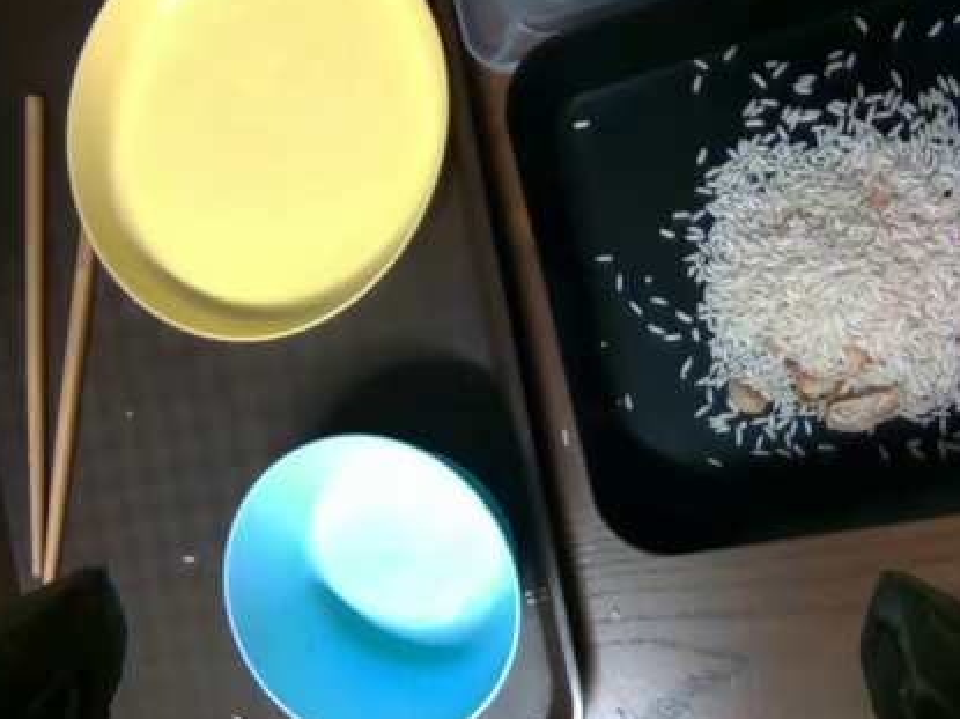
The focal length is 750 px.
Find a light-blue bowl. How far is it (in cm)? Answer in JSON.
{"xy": [385, 690], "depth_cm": 30.7}
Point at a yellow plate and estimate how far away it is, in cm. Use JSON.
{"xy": [262, 95], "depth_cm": 33.6}
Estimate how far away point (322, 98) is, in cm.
32.8
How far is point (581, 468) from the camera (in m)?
0.304
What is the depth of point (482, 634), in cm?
30.9
